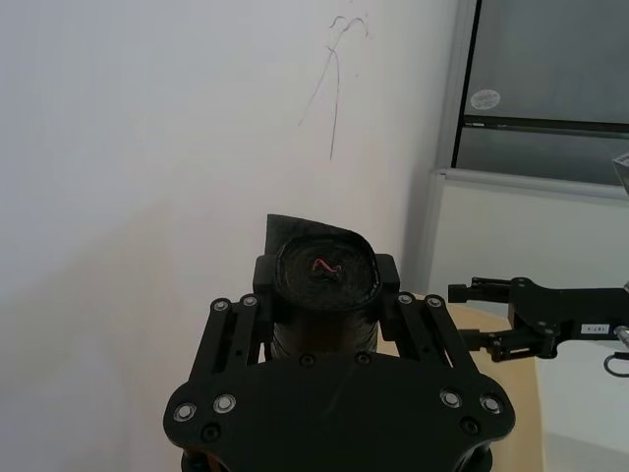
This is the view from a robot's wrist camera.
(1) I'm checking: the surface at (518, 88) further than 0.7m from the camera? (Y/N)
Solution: Y
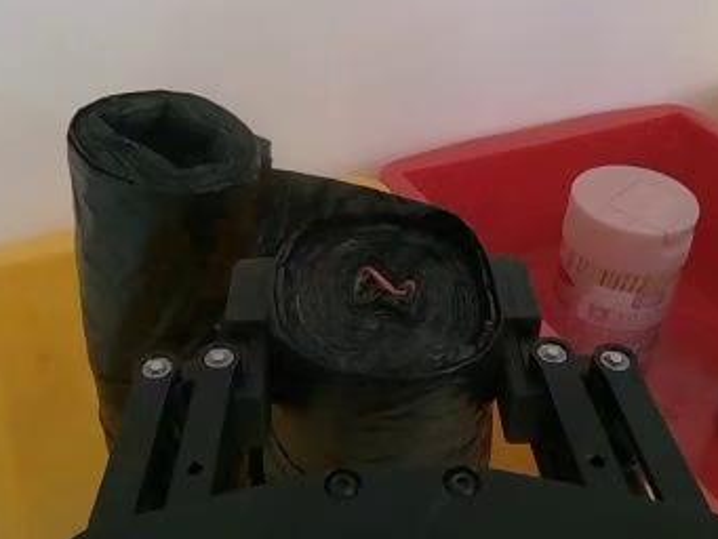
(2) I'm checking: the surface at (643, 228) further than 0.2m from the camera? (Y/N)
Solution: Y
